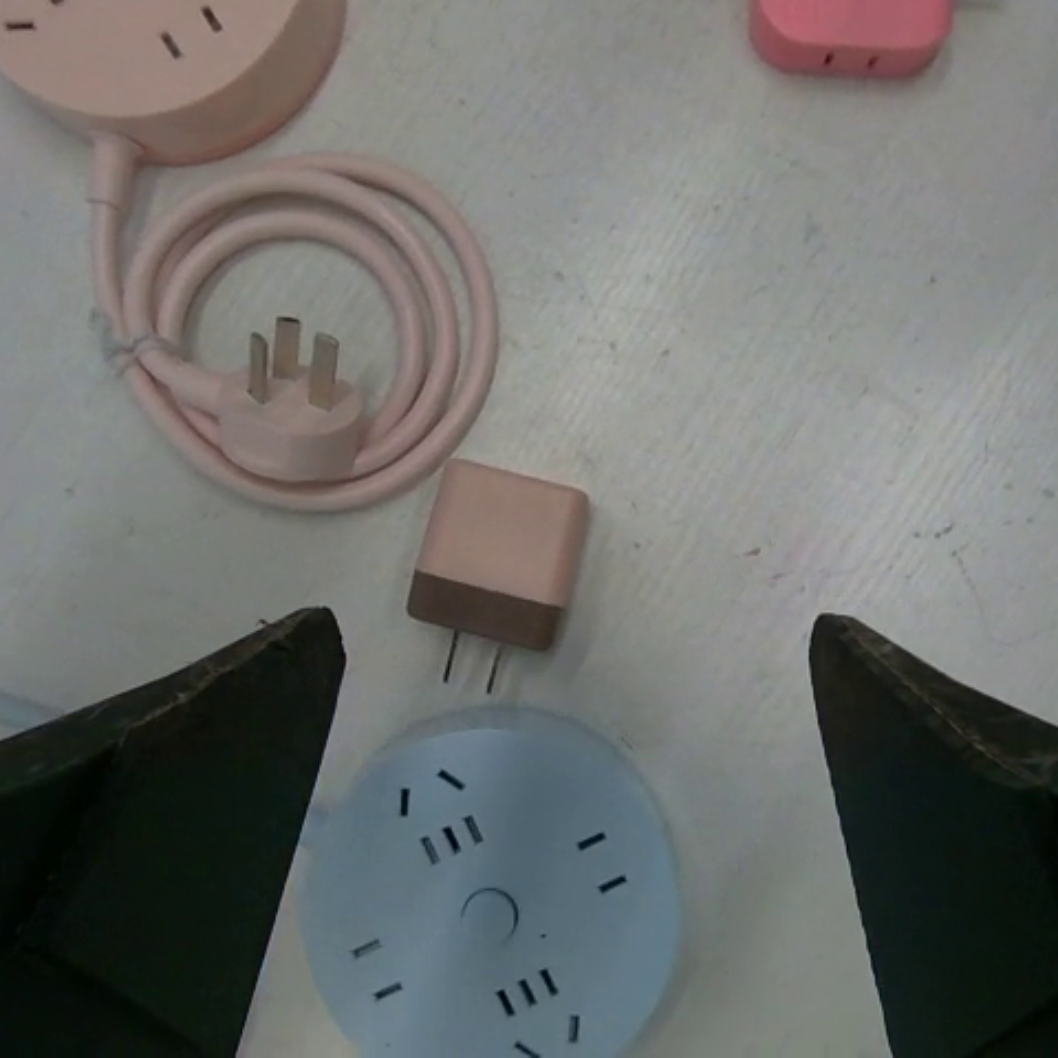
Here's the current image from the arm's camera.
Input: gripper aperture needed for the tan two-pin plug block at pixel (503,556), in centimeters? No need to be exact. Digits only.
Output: 4
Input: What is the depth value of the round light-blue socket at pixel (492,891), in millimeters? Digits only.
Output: 227
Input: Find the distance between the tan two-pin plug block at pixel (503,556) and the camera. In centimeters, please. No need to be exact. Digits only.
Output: 23
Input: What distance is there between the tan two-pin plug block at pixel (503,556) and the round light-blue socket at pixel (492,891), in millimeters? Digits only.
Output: 88
